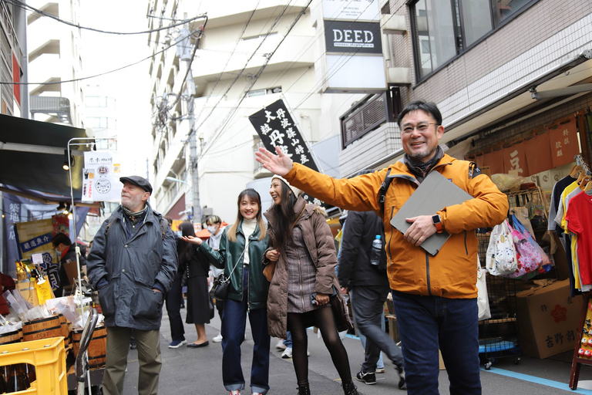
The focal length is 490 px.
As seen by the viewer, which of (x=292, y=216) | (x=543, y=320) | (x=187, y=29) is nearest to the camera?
(x=292, y=216)

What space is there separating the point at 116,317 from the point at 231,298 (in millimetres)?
1105

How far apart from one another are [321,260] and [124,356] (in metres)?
1.99

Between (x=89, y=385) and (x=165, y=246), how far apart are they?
1.34 metres

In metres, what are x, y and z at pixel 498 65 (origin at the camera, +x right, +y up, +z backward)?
(3.33, 2.16, -8.13)

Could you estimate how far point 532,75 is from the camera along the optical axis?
7.33 meters

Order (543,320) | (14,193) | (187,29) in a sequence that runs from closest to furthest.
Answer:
(543,320), (14,193), (187,29)

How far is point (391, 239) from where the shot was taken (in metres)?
2.86

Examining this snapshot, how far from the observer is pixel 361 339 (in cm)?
573

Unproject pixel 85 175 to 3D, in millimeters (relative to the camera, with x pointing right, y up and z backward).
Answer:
(-3274, 341, -7668)

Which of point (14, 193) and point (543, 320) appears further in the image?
point (14, 193)

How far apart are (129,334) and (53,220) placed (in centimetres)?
926

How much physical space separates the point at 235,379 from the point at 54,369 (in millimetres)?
1806

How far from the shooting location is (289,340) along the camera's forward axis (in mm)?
7238

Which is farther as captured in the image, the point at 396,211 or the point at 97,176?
the point at 97,176

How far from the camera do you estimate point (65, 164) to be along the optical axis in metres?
7.92

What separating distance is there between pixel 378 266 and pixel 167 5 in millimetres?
41834

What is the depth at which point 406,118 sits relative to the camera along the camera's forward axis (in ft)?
9.77

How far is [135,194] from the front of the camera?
4664 millimetres

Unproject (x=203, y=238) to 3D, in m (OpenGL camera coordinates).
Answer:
(-1.98, -0.88, -10.51)

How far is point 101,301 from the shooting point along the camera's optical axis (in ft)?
14.2

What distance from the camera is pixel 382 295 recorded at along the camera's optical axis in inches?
209

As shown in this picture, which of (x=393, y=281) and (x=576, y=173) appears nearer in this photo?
(x=393, y=281)
